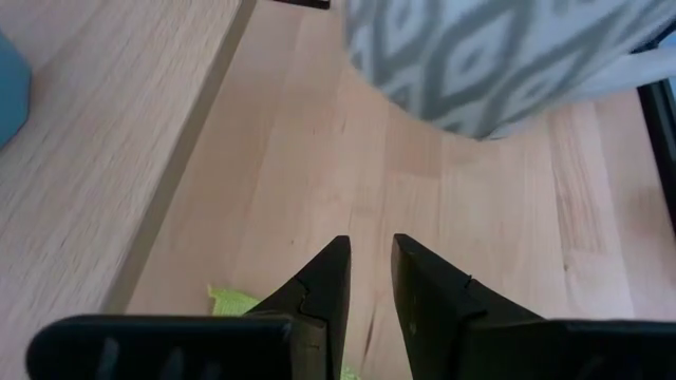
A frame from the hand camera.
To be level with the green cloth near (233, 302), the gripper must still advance nine centimetres.
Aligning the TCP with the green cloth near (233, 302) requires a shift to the left.
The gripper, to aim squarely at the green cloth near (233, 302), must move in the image down.
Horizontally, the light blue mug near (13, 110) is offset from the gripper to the left.
